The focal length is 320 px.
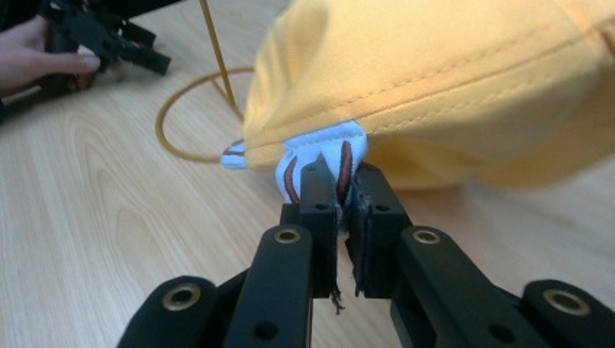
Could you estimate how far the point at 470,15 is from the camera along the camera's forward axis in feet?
0.36

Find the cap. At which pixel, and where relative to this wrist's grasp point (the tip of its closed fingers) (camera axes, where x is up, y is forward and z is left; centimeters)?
(448, 80), offset (4.1, -0.2, -4.1)

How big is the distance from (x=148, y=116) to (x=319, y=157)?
0.28 m

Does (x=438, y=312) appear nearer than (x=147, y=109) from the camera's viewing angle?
Yes

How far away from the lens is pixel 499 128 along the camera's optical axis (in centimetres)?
11.6

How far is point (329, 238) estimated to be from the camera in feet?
0.26

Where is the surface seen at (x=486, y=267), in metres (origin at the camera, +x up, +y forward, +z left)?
(-0.058, 0.194, -0.112)

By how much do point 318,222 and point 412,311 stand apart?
0.097 feet

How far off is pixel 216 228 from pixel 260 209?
0.03m

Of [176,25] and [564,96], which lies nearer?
[564,96]

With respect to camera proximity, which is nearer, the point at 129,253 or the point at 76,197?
the point at 129,253

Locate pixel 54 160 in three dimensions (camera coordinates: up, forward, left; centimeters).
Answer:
(1.4, 29.8, 24.0)

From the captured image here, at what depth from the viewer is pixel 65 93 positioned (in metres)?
0.38

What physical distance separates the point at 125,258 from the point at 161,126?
0.15m

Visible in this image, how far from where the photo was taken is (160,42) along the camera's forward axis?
18.24 inches

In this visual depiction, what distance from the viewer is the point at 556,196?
222 millimetres

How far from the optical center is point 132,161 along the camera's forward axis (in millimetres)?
286

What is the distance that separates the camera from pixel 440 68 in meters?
0.11

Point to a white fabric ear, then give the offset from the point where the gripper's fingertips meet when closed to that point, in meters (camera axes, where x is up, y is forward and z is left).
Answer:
[324,152], offset (0.016, 0.003, 0.002)
